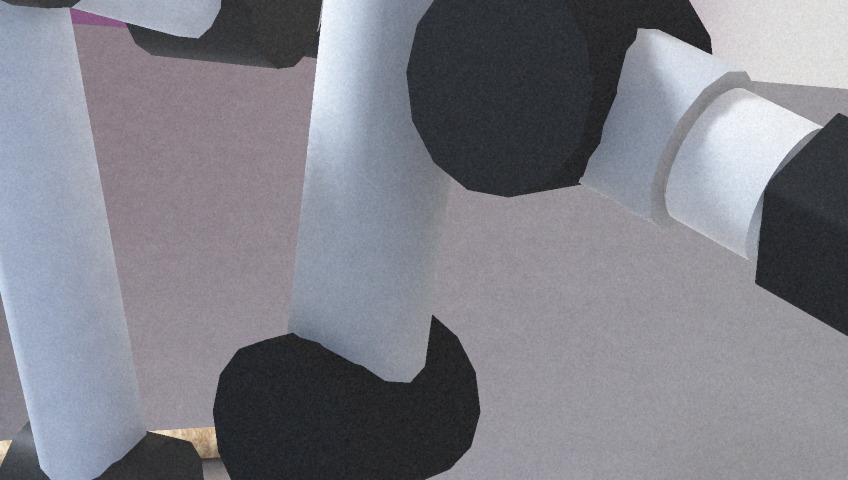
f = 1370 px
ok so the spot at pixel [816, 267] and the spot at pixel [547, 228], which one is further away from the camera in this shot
the spot at pixel [547, 228]
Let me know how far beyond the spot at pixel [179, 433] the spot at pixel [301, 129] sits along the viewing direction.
193.5 cm
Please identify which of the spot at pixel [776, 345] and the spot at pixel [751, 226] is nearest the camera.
the spot at pixel [751, 226]
